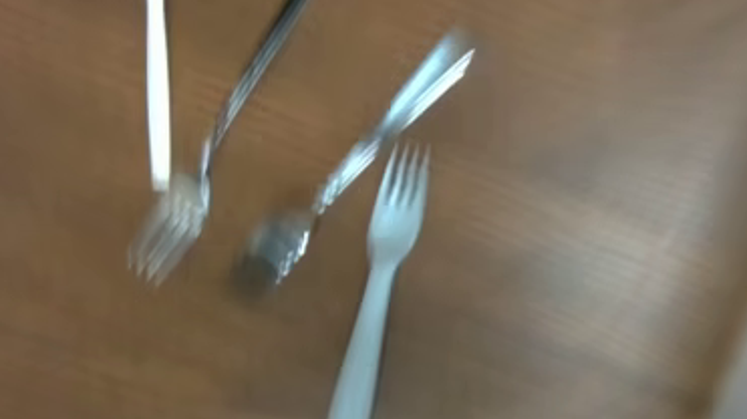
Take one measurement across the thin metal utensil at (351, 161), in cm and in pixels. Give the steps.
Physical span ~ 17.5 cm
Opposite edges: (241, 286), (464, 34)
Span in pixels = sqrt((464 - 241)**2 + (286 - 34)**2) = 337 px
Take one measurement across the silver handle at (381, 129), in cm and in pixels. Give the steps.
Physical span ~ 10.9 cm
Opposite edges: (318, 193), (467, 43)
Span in pixels = sqrt((467 - 318)**2 + (193 - 43)**2) = 211 px
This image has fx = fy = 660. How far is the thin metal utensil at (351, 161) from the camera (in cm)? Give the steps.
Depth = focal length * physical span / span in pixels = 660 * 17.5 / 337 = 34.3 cm
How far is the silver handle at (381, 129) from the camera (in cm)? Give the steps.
Depth = focal length * physical span / span in pixels = 660 * 10.9 / 211 = 34.1 cm
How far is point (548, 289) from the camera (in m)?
0.340
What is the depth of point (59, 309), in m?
0.354
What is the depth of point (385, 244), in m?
0.341
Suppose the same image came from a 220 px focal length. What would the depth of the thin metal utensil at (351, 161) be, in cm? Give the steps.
Depth = focal length * physical span / span in pixels = 220 * 17.5 / 337 = 11.4 cm
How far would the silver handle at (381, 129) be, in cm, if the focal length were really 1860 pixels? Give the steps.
Depth = focal length * physical span / span in pixels = 1860 * 10.9 / 211 = 96.1 cm
